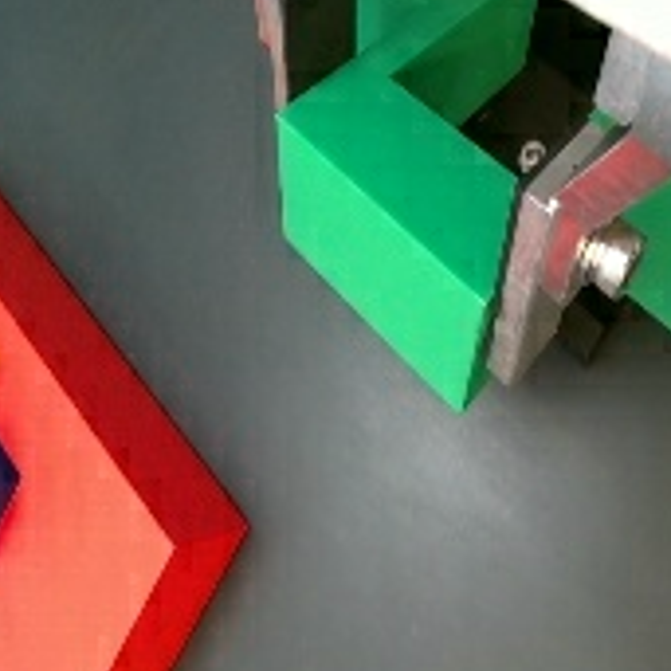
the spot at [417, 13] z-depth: 18.2 centimetres
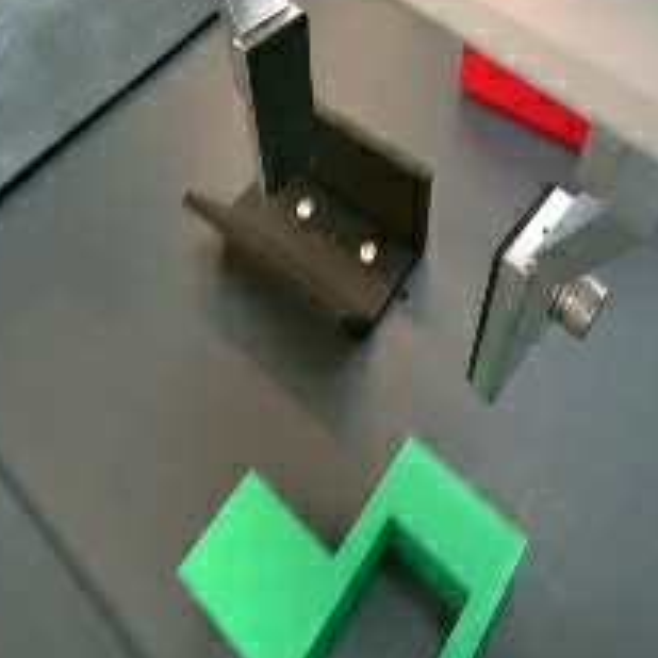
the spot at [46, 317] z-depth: 31.9 centimetres
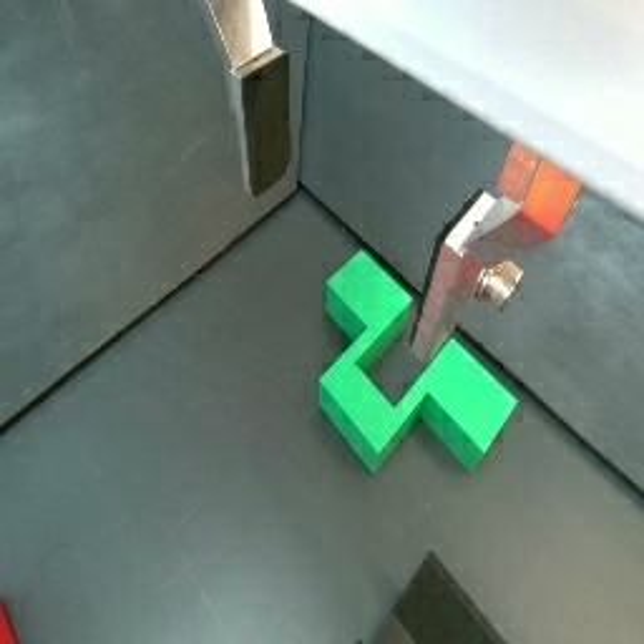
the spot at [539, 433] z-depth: 31.3 centimetres
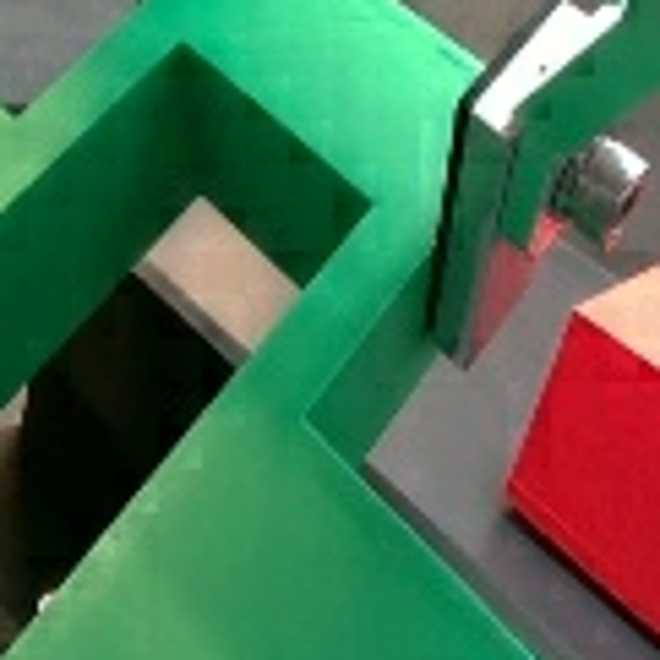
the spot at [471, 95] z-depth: 10.8 centimetres
